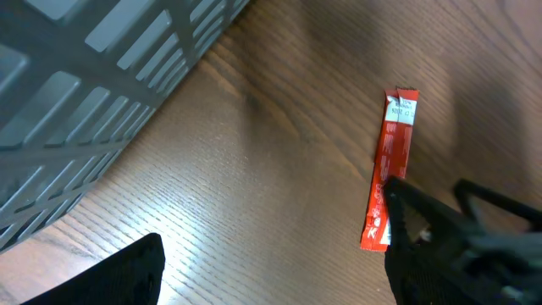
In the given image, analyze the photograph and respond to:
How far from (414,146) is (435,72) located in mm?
78

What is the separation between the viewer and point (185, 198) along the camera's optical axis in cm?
24.2

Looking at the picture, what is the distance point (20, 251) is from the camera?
0.737 feet

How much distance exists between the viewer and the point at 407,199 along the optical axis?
7.75 inches

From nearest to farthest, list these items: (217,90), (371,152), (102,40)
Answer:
1. (102,40)
2. (217,90)
3. (371,152)

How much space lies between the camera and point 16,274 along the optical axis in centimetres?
22.5

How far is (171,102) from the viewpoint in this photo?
0.24 metres

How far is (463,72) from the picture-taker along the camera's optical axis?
0.916 feet

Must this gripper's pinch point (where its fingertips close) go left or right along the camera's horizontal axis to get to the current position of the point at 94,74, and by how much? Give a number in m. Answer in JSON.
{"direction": "left", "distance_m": 0.062}

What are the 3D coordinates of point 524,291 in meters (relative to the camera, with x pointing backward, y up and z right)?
(-0.140, -0.071, 0.128)

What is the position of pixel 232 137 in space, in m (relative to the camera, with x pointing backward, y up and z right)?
(-0.247, 0.014, -0.037)

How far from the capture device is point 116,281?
0.07m

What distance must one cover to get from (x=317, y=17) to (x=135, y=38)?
7.81 inches

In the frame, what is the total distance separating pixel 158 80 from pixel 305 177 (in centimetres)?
14.9

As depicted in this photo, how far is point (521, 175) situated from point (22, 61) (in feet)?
1.30

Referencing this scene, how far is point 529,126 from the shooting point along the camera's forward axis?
29.0cm

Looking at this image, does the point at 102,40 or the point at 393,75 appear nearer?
the point at 102,40

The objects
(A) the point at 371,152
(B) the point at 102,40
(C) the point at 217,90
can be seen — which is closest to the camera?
(B) the point at 102,40

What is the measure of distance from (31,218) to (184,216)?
4.33 inches

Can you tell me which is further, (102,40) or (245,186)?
(245,186)

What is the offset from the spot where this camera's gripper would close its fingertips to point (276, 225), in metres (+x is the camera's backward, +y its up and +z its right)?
(-0.158, -0.033, 0.004)

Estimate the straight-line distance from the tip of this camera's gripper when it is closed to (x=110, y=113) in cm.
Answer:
10.7

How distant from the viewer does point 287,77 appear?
254mm

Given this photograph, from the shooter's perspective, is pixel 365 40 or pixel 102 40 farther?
pixel 365 40

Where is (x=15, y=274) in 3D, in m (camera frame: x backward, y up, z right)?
(-0.225, -0.100, -0.212)

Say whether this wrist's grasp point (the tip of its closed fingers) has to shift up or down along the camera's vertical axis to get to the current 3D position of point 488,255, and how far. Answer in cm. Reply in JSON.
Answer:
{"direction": "down", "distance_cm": 2.2}

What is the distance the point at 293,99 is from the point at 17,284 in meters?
0.28
